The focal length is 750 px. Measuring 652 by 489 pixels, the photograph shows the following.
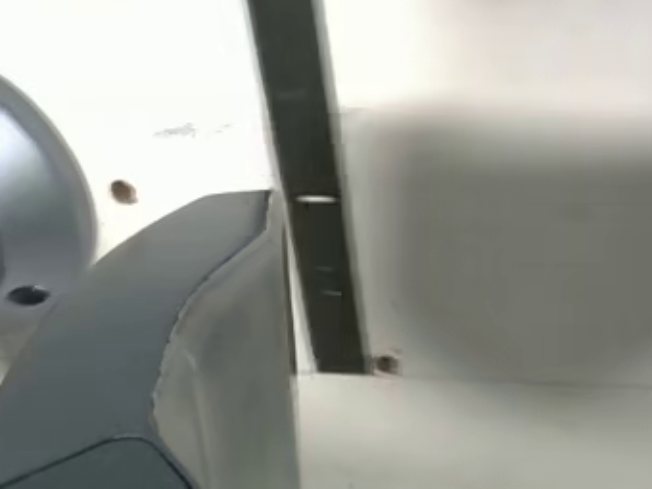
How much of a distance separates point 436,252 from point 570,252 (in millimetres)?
38

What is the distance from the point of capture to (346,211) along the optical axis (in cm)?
22.4

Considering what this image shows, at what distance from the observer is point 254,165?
0.221 metres

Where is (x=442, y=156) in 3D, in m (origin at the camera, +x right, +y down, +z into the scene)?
(0.032, -0.024, 0.210)

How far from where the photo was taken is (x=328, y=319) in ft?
0.812

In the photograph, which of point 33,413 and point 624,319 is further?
point 624,319

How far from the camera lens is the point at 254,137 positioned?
21.6 cm

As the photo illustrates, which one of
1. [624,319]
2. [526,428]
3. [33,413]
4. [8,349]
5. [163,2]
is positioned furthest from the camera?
[8,349]

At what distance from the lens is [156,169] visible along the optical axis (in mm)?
228

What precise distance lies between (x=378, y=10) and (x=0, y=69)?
0.114 m

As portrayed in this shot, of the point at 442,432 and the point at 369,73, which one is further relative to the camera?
the point at 442,432

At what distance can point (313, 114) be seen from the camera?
0.688 ft

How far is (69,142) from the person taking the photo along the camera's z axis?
0.229 metres

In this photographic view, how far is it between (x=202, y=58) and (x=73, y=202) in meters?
0.063

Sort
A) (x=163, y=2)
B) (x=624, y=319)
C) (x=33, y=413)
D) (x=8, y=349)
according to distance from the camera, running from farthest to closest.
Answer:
(x=8, y=349)
(x=624, y=319)
(x=163, y=2)
(x=33, y=413)

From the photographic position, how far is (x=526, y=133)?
0.202 meters

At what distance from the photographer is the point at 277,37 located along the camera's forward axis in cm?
19.9

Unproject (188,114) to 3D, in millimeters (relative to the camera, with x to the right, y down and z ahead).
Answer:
(-40, -38, 216)

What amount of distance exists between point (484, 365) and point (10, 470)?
0.637ft

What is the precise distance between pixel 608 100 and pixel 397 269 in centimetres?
7.6

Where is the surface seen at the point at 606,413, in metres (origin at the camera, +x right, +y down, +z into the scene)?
(0.091, 0.055, 0.247)

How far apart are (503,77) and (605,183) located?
4.1 cm
